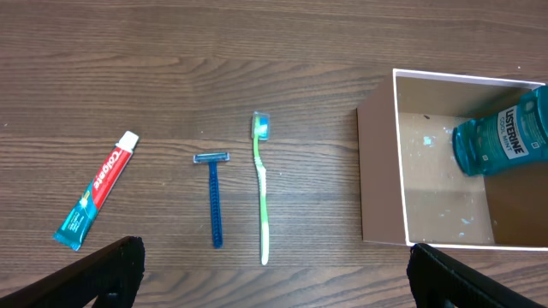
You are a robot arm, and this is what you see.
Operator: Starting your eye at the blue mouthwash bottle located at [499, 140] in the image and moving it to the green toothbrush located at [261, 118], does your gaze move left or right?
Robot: left
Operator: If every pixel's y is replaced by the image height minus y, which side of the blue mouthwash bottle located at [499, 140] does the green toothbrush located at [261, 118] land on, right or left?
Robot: left
